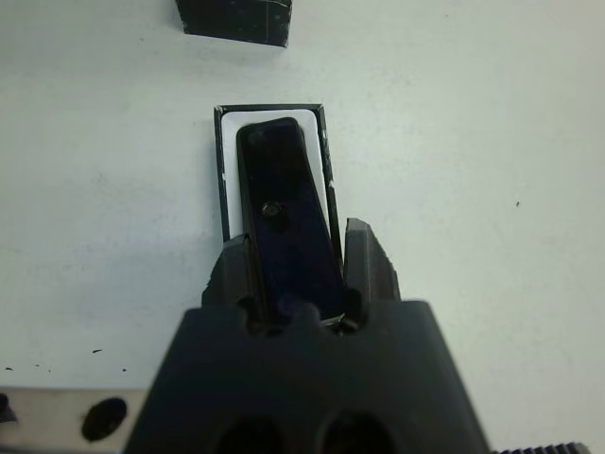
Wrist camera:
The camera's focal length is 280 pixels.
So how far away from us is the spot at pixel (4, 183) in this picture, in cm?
12.2
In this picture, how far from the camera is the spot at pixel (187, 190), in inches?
5.4
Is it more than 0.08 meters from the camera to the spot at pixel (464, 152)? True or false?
true
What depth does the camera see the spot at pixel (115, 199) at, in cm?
13.1
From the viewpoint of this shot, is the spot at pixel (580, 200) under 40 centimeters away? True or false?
true
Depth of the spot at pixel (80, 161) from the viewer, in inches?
5.1
